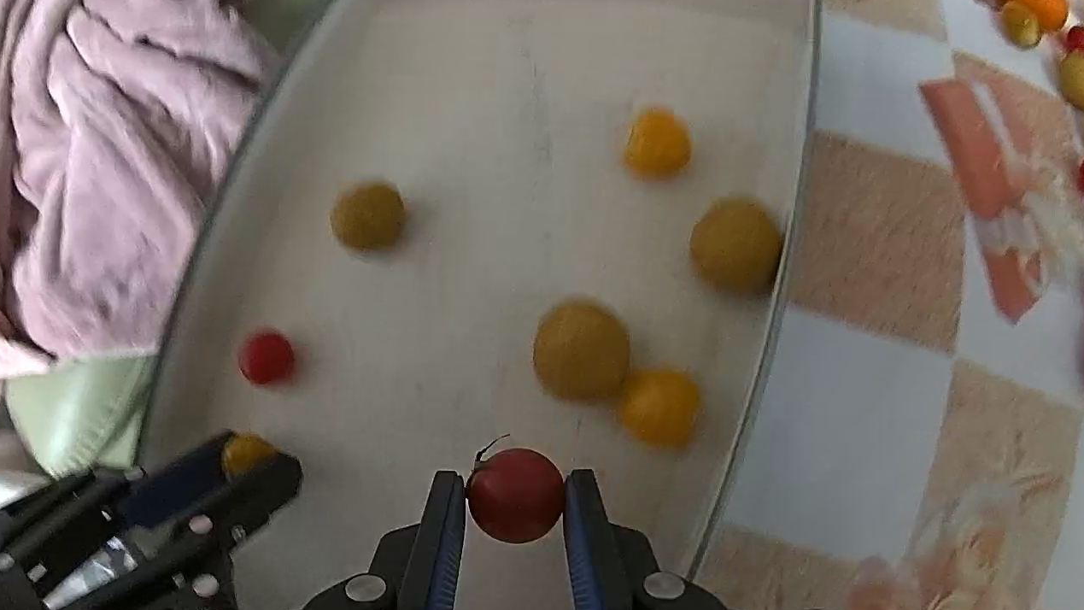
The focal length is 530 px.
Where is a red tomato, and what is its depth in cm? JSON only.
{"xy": [514, 493], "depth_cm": 11.4}
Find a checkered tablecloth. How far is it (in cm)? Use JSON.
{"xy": [910, 301], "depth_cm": 12.6}
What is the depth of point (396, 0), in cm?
21.3
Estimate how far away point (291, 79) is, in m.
0.20
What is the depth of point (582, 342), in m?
0.14
